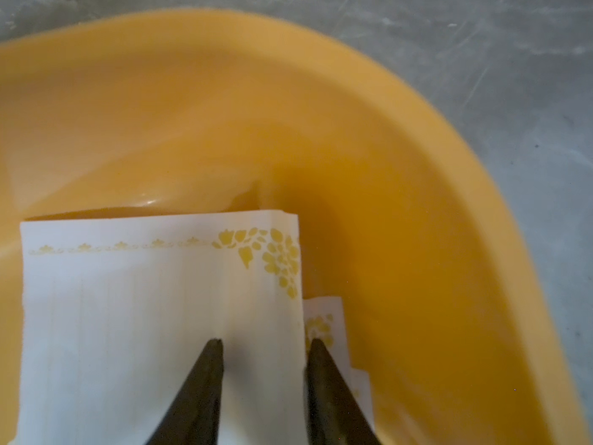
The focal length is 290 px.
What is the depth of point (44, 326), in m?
0.102
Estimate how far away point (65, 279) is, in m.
0.103
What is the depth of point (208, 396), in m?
0.072
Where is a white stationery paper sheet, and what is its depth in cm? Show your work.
Pixel: (138, 287)
Opposite edges: (23, 327), (303, 327)
Size in pixels = 303 - 23 = 280 px
Physical size ≈ 10.0 cm
Distance = focal length × physical size / size in pixels = 290 × 10.0 / 280 = 10.4 cm
